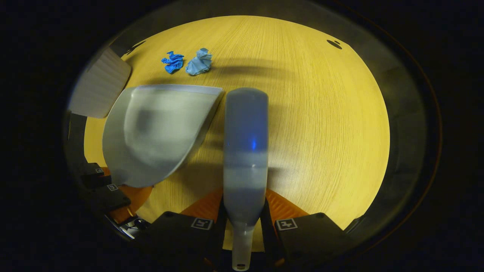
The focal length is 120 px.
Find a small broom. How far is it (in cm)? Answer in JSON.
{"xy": [245, 150], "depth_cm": 8.9}
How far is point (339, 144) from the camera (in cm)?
13.7
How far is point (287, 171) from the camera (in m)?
0.140
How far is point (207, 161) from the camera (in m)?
0.147
